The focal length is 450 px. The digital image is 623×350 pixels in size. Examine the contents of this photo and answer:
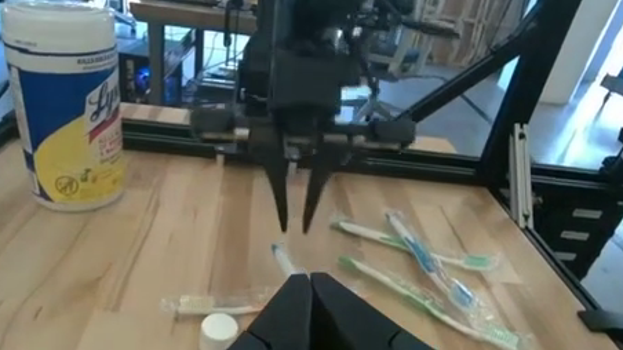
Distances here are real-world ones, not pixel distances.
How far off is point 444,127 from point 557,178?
280.4 cm

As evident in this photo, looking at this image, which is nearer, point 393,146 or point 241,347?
point 241,347

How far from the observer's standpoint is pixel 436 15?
4856 mm

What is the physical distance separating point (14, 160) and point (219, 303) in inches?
14.97

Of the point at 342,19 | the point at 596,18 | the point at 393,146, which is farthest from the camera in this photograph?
the point at 596,18

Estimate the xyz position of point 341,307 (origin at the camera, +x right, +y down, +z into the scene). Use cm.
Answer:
(0.5, 2.5, 8.4)

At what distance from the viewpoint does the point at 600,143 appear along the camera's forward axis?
11.895 ft

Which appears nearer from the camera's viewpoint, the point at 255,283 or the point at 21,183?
the point at 255,283

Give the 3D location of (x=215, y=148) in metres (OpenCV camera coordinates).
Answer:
(-0.140, -0.038, 0.644)

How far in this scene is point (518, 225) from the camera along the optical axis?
0.630m

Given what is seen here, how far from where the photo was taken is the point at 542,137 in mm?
3575

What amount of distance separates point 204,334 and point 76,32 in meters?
0.320

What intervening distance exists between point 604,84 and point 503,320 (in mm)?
4830

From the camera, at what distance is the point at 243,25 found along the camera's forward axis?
1.781 m

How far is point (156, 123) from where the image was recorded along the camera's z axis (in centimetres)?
70.3

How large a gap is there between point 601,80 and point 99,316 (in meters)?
5.149

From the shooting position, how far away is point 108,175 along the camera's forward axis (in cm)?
49.2

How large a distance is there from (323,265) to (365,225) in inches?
4.23

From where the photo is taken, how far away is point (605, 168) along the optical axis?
0.780 m

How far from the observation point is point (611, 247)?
2.368 metres

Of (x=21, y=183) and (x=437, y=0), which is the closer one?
(x=21, y=183)

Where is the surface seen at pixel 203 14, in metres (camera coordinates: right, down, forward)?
(-0.436, -0.639, 1.796)

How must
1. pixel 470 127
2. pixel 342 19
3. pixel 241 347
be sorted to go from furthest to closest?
pixel 470 127, pixel 342 19, pixel 241 347
